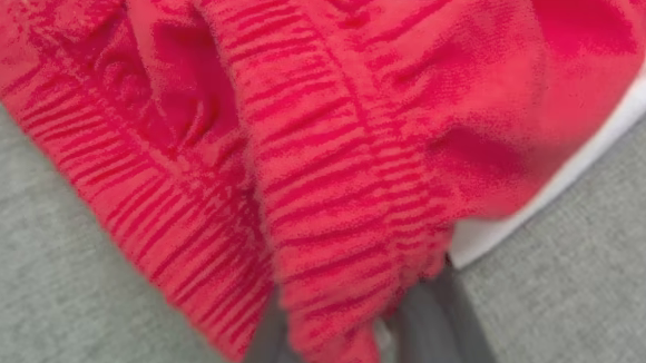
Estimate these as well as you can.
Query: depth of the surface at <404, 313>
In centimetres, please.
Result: That's 7.5 cm.
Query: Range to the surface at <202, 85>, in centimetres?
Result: 11.1 cm from the camera.
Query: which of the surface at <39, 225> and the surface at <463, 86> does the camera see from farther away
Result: Farther: the surface at <39, 225>
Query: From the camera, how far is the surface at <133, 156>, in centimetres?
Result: Depth: 11.7 cm.
